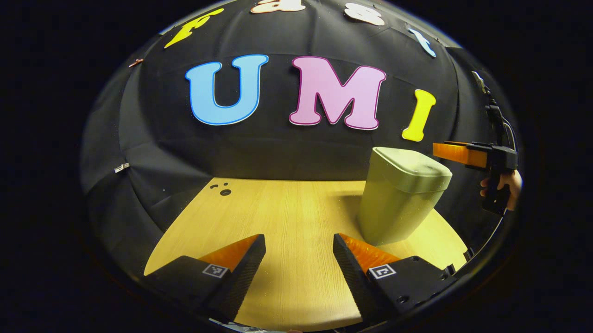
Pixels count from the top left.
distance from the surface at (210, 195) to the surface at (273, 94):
0.545 m.
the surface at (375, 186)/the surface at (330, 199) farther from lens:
The surface at (330, 199).
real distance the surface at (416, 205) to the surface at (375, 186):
0.136 m.
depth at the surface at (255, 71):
0.370 m.
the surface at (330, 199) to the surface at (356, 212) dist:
0.132 m.
